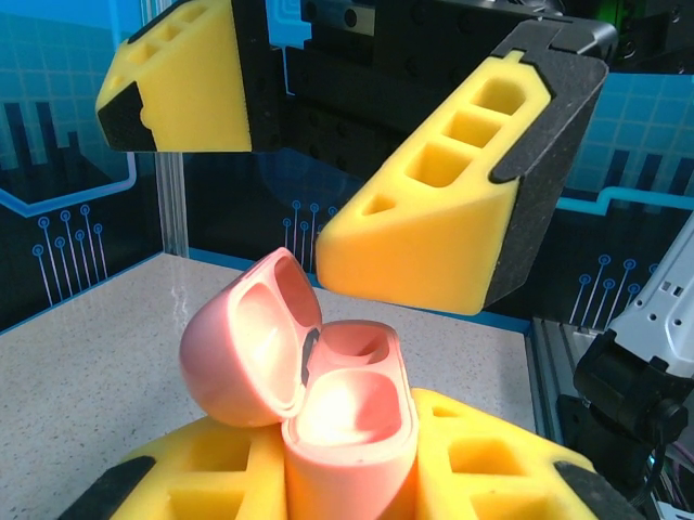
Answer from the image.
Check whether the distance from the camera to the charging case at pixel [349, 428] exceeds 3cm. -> Yes.
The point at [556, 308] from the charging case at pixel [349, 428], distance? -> Approximately 75.0cm.
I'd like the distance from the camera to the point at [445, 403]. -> Around 7.9cm.
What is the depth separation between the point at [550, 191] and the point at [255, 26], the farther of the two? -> The point at [255, 26] is 6.3cm farther back.
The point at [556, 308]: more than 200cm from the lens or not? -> No.
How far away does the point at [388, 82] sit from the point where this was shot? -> Roughly 14.8cm.
